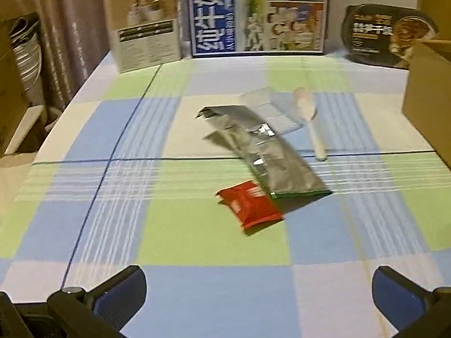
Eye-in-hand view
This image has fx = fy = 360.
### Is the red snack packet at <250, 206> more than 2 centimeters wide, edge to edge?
Yes.

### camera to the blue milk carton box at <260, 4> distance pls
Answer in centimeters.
63.9 centimeters.

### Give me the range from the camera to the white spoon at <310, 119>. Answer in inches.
20.4 inches.

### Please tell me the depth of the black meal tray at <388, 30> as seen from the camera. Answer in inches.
25.7 inches.

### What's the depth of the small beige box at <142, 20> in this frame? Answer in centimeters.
60.8 centimeters.

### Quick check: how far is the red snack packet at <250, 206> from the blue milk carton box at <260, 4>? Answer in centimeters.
46.3 centimeters.

